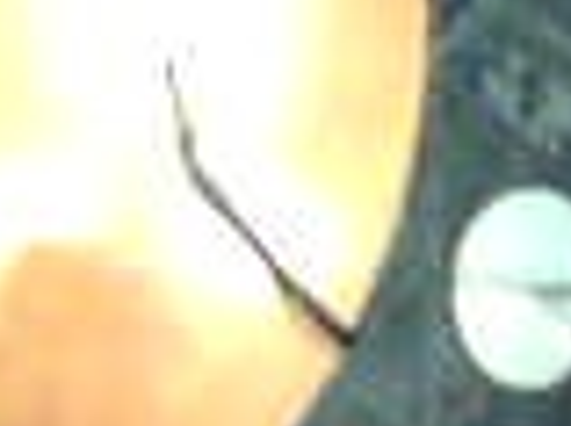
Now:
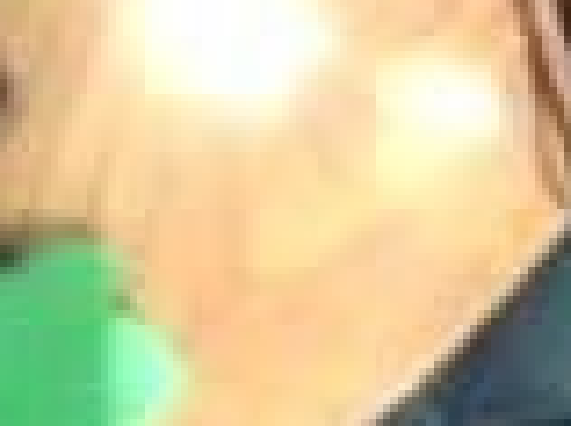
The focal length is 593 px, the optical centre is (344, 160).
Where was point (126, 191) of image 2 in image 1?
[80, 391]
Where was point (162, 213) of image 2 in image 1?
[96, 398]
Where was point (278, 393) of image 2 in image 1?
out of view
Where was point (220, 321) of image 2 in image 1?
out of view
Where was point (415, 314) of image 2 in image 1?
out of view
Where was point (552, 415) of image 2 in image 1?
out of view
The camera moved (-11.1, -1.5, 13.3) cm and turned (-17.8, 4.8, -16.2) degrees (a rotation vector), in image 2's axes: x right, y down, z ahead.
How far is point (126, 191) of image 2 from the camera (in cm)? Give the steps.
In image 1: (80, 391)
Lens distortion: too large to triangulate
Depth by eye ~ 10.3 cm
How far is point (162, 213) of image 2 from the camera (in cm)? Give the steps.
In image 1: (96, 398)
Lens distortion: too large to triangulate
Depth by eye ~ 10.7 cm
